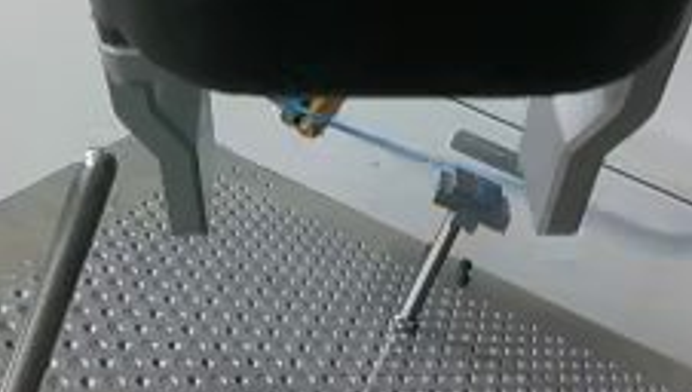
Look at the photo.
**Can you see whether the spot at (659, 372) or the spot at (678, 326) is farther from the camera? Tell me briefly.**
the spot at (678, 326)

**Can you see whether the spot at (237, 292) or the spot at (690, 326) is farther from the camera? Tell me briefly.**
the spot at (690, 326)

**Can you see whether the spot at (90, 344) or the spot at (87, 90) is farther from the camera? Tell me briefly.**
the spot at (87, 90)

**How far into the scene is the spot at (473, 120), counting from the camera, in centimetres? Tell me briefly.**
The camera is 117.5 cm from the spot at (473, 120).

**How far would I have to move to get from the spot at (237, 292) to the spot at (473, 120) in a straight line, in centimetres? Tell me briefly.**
About 66.8 cm apart.

